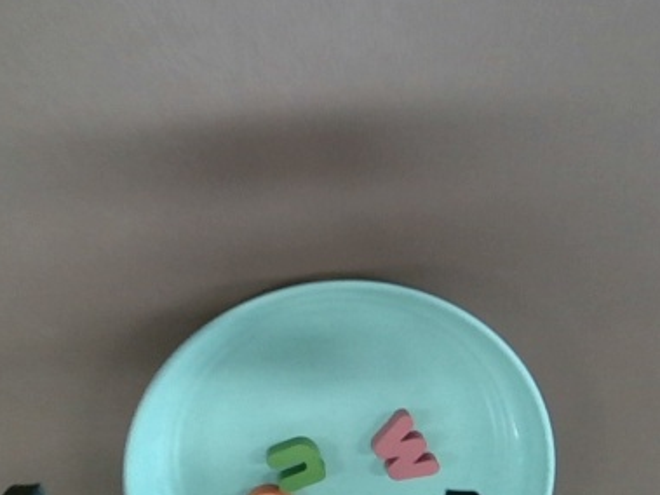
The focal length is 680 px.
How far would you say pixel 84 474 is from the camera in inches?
13.01

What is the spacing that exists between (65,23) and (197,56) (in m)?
0.057

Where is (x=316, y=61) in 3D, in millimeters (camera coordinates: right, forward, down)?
(-6, 289, -79)

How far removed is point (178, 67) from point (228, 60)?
0.072 feet

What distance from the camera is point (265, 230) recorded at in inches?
12.03

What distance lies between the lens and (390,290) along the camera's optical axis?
29.0 cm

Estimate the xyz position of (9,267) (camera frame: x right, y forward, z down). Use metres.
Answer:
(-0.148, 0.303, 0.009)

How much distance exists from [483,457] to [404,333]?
0.076 m

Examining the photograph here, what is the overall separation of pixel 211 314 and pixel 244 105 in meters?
0.097

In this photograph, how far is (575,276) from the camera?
31.9 centimetres

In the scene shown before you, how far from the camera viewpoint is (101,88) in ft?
0.939

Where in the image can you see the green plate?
(467,358)

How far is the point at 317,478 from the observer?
1.070 feet

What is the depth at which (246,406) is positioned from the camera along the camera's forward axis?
321 mm

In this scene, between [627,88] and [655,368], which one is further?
[655,368]

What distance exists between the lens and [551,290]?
32.0 centimetres

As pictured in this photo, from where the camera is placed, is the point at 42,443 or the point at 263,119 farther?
the point at 42,443

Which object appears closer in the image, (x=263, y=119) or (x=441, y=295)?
(x=263, y=119)
